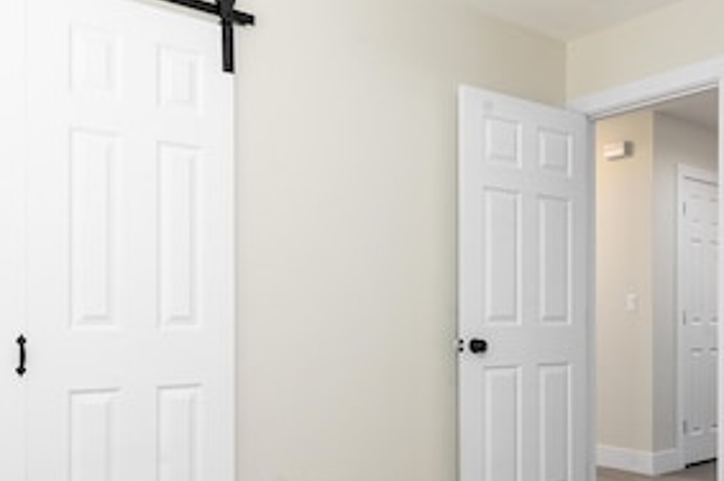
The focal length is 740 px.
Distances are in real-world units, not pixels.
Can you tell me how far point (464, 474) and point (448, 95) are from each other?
1.80m

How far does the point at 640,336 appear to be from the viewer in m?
4.99

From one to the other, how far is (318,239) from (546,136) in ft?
4.43

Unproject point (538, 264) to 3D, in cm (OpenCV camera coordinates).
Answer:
(90, 13, 363)

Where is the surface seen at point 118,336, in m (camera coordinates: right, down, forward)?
(-0.79, 0.34, 2.68)

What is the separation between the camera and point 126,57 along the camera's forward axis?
278 centimetres

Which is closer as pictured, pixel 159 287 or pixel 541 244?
pixel 159 287

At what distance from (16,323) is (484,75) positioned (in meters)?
2.33

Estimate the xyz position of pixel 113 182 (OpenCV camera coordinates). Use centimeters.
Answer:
(-80, -18, 272)

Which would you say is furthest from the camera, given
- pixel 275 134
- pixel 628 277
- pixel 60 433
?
pixel 628 277

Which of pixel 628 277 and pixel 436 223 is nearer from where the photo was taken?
pixel 436 223

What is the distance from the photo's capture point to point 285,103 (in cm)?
314

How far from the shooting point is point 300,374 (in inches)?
121

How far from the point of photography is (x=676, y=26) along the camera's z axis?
11.3ft

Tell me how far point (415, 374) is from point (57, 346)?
1475mm

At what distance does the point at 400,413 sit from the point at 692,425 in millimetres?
2979

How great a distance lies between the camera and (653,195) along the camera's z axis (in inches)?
199

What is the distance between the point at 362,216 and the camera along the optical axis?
10.8 ft

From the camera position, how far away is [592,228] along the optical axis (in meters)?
3.82

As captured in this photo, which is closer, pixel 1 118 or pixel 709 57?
pixel 1 118

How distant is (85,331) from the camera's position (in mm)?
2628

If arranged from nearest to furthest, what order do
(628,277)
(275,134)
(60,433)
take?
1. (60,433)
2. (275,134)
3. (628,277)

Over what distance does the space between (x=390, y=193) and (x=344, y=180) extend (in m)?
0.24
